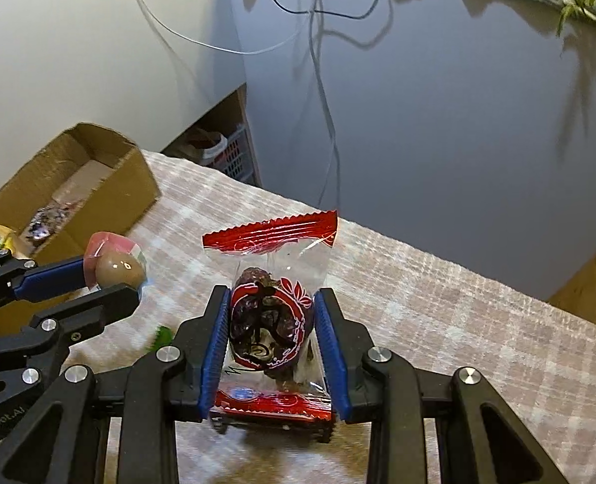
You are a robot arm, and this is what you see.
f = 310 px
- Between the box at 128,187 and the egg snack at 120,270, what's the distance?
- About 15.3 centimeters.
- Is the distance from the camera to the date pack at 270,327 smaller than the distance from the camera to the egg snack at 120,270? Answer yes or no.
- Yes.
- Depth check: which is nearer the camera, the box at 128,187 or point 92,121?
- The box at 128,187.
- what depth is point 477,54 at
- About 38.4 centimeters.
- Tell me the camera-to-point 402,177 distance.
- About 68.2 centimeters.
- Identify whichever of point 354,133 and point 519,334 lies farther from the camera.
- Point 354,133.
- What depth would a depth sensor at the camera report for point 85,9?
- About 27.8 centimeters.
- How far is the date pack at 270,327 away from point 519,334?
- About 20.5 centimeters.
